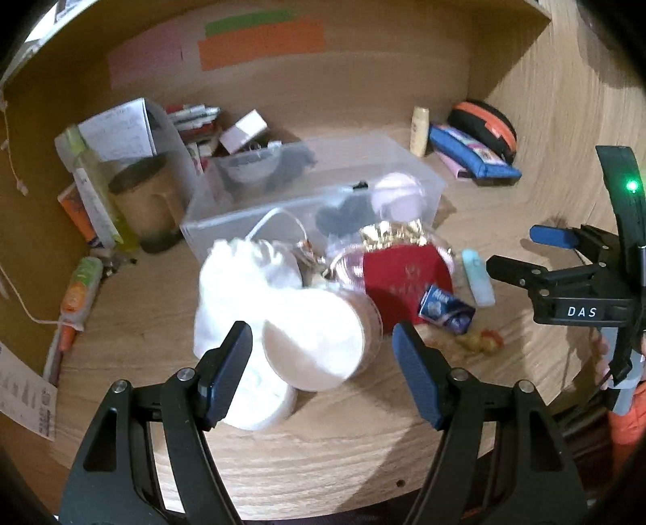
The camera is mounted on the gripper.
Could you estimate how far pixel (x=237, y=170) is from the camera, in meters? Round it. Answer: Approx. 0.32 meters
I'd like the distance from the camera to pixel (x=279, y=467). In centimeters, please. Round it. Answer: Approx. 12 centimeters
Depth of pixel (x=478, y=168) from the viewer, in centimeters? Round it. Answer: Approx. 31 centimeters
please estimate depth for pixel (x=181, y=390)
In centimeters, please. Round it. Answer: Approx. 6 centimeters
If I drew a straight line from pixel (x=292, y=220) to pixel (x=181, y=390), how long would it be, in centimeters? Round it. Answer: Approx. 17 centimeters
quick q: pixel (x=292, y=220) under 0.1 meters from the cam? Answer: No
